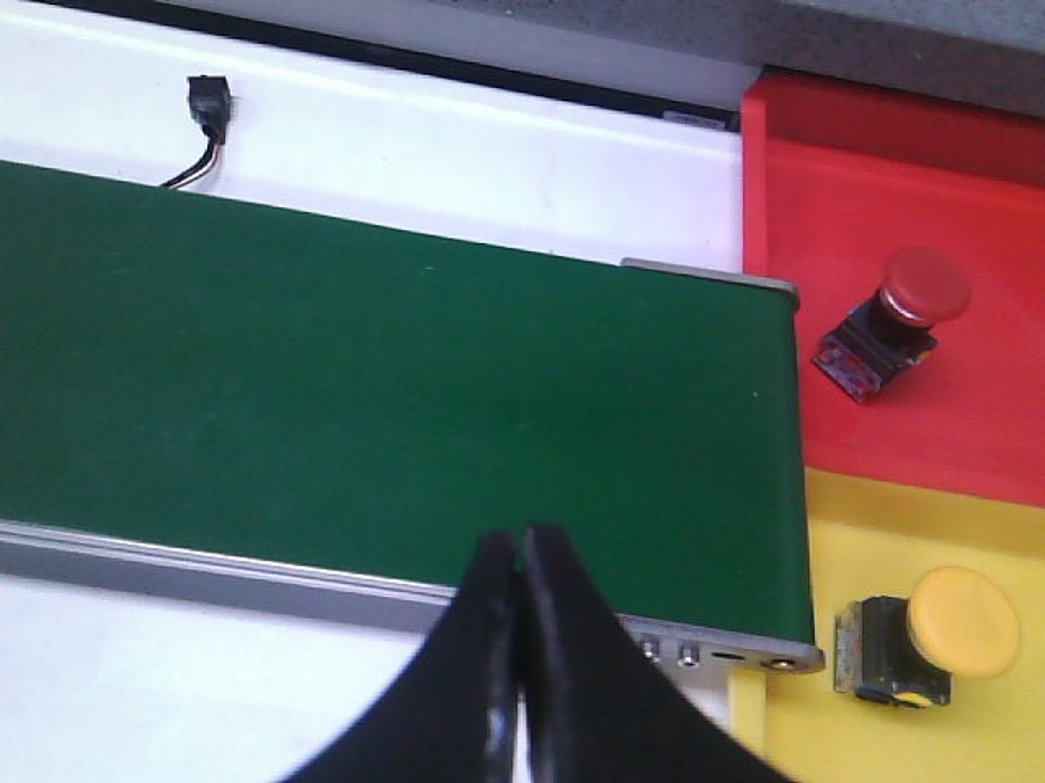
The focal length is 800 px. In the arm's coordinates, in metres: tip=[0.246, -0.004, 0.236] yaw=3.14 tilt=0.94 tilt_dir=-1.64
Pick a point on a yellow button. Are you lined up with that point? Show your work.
Yellow button: at (923, 637)
Where the gripper would land if lowered vertically: (494, 759)
Offset right in the image ≈ 0.145 m
Offset up in the image ≈ 0.038 m
Image right, in the arm's axes = (cos(yaw), sin(yaw)) = (cos(3.14), sin(3.14)) = (-1.000, 0.002)
Image up, in the arm's axes = (-sin(yaw), cos(yaw)) = (-0.002, -1.000)
Move = offset right × image right + offset up × image up = 0.145 × (-1.000, 0.002) + 0.038 × (-0.002, -1.000) = (-0.145, -0.038) m
Target = tip + move = (0.246, -0.004) + (-0.145, -0.038) = (0.101, -0.042) m
Distance to move = √((-0.145)² + (-0.038)²) = 0.150 m
Lined up (within 0.02 m)? 0.150 ≥ 0.02, so no
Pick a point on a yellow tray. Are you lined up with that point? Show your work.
Yellow tray: at (980, 540)
Where the gripper would land if lowered vertically: (494, 759)
Offset right in the image ≈ 0.221 m
Offset up in the image ≈ 0.099 m
Image right, in the arm's axes = (cos(yaw), sin(yaw)) = (cos(3.14), sin(3.14)) = (-1.000, 0.002)
Image up, in the arm's axes = (-sin(yaw), cos(yaw)) = (-0.002, -1.000)
Move = offset right × image right + offset up × image up = 0.221 × (-1.000, 0.002) + 0.099 × (-0.002, -1.000) = (-0.221, -0.099) m
Target = tip + move = (0.246, -0.004) + (-0.221, -0.099) = (0.025, -0.103) m
Distance to move = √((-0.221)² + (-0.099)²) = 0.242 m
Lined up (within 0.02 m)? 0.242 ≥ 0.02, so no
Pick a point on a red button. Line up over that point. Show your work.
Red button: at (895, 320)
Where the gripper would land if lowered vertically: (494, 759)
Offset right in the image ≈ 0.176 m
Offset up in the image ≈ 0.177 m
Image right, in the arm's axes = (cos(yaw), sin(yaw)) = (cos(3.14), sin(3.14)) = (-1.000, 0.002)
Image up, in the arm's axes = (-sin(yaw), cos(yaw)) = (-0.002, -1.000)
Move = offset right × image right + offset up × image up = 0.176 × (-1.000, 0.002) + 0.177 × (-0.002, -1.000) = (-0.176, -0.177) m
Target = tip + move = (0.246, -0.004) + (-0.176, -0.177) = (0.070, -0.181) m
Distance to move = √((-0.176)² + (-0.177)²) = 0.250 m
Already lined up (within 0.02 m)? 0.250 ≥ 0.02, so no
